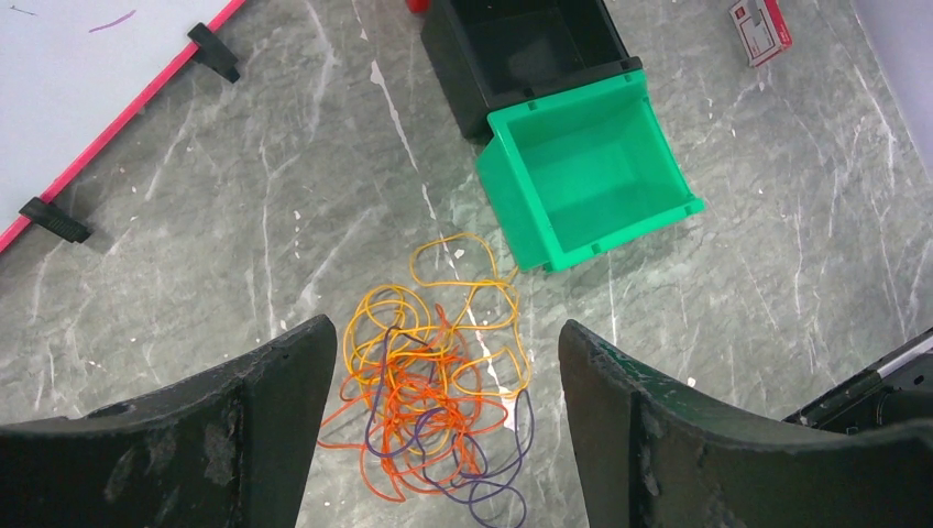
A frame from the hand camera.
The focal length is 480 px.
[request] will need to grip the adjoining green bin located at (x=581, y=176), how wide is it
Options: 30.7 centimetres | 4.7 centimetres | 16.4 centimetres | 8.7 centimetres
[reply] 16.4 centimetres
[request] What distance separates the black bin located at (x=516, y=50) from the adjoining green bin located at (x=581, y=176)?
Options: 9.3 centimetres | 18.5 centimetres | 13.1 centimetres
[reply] 13.1 centimetres
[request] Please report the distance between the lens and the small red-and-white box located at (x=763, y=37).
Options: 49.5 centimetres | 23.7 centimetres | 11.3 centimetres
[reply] 49.5 centimetres
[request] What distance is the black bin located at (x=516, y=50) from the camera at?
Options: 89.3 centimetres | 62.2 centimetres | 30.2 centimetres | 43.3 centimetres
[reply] 43.3 centimetres
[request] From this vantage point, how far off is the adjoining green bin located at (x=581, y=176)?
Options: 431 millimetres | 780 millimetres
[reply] 431 millimetres
